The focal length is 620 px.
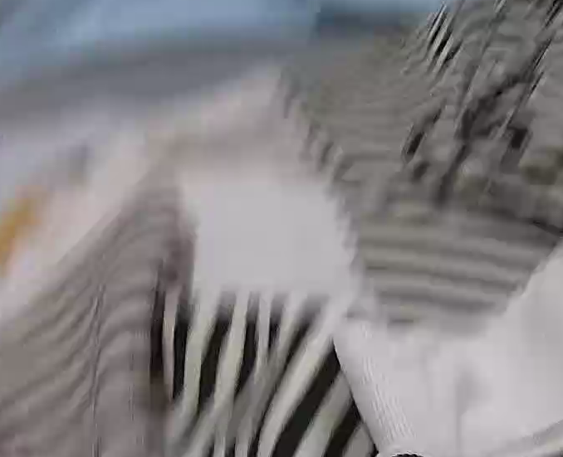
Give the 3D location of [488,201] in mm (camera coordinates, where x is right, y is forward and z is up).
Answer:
(100, 292, 15)

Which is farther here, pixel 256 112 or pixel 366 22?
pixel 366 22

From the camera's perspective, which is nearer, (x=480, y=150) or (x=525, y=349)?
(x=525, y=349)

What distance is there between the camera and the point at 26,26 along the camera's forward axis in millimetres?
726

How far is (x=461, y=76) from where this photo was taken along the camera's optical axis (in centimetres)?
36.3

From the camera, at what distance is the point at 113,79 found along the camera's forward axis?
60.4cm

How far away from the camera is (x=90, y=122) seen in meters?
0.523

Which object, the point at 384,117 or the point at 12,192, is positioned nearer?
the point at 384,117

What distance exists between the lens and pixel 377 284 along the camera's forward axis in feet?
0.916

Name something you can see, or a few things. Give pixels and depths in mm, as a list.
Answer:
- hoodie (494, 381): 223 mm
- hood (494, 131): 322 mm

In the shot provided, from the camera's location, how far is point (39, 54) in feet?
2.358

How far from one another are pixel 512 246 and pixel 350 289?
78 millimetres

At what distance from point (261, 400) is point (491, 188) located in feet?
0.498

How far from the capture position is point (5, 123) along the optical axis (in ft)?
1.937

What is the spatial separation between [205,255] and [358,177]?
0.294ft

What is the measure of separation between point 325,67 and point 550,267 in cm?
29.8

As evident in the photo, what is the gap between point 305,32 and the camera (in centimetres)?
58.1

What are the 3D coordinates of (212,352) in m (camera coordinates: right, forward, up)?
(-0.031, 0.267, -0.053)
